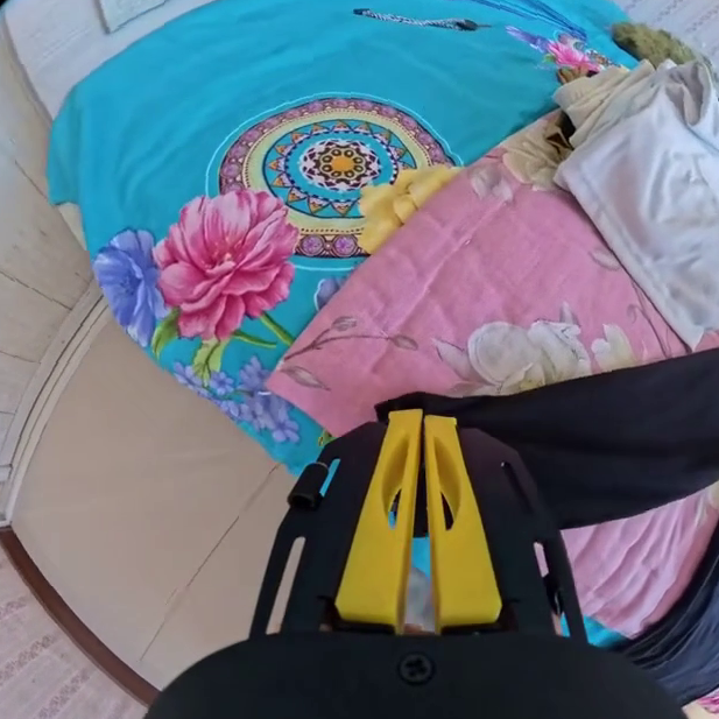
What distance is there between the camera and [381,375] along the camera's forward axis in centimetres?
29.3

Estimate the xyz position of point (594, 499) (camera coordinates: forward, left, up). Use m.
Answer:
(0.255, -0.239, -0.140)

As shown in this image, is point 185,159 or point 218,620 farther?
point 218,620

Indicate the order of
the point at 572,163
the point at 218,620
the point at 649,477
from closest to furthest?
the point at 649,477 < the point at 572,163 < the point at 218,620

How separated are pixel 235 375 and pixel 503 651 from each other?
13.81 inches

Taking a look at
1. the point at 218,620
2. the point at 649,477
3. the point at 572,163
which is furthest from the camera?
the point at 218,620

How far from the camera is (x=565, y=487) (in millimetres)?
264

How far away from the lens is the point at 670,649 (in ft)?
0.660

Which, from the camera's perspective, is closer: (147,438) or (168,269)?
(168,269)

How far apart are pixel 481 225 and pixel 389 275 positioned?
0.393 feet

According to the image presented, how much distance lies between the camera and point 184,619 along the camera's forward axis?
0.873m

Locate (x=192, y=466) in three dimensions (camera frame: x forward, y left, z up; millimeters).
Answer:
(1008, 575, -334)

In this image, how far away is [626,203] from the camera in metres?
0.287

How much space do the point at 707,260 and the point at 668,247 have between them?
0.070 m

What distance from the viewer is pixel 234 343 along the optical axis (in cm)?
33.7

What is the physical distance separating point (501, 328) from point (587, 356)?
0.110 metres

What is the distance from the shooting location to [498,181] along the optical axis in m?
0.343

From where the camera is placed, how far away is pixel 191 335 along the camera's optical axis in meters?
0.351

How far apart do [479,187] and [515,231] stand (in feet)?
0.229

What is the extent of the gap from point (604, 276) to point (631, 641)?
539 mm

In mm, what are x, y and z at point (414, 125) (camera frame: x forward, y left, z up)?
(378, -56, 314)

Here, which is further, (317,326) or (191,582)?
(191,582)

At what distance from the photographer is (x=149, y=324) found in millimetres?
357
